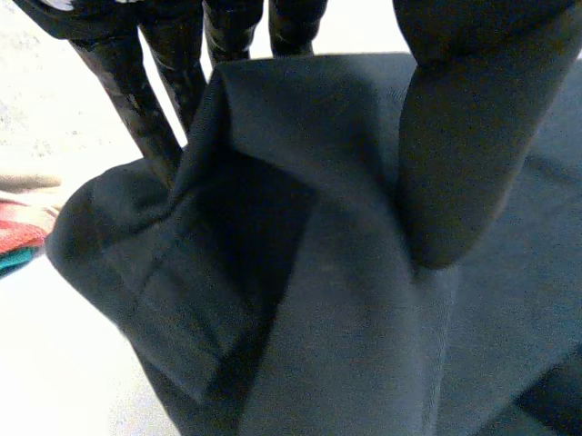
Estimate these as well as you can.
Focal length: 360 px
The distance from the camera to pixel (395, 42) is 0.76 m.
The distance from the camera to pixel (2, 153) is 0.56 m.
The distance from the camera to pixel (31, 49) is 0.52 m.
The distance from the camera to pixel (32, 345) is 0.24 m.
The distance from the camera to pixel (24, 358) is 0.23 m.
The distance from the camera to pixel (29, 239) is 0.29 m.
